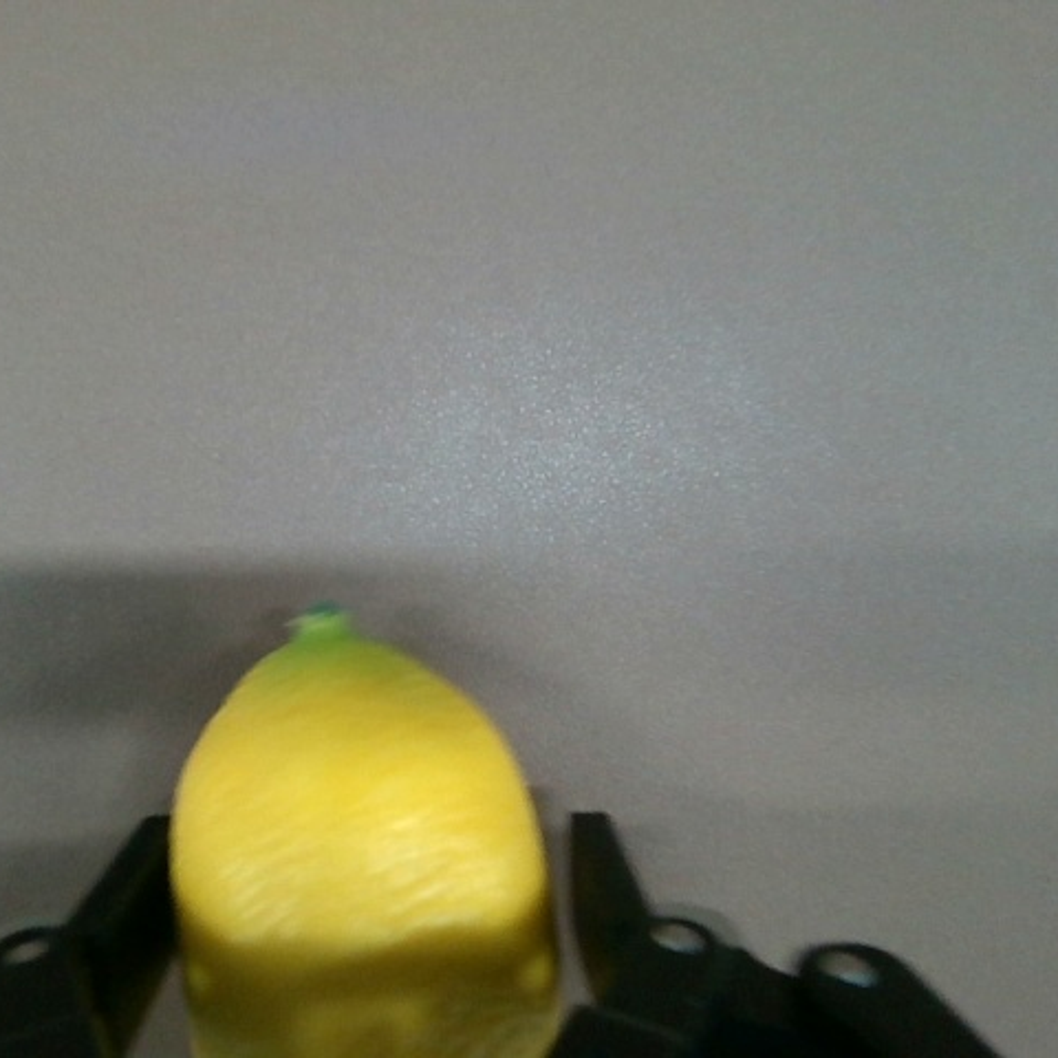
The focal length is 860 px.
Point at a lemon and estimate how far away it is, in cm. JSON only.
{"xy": [358, 860], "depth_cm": 11.6}
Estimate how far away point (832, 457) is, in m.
0.17
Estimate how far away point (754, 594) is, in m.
0.17
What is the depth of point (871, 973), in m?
0.10
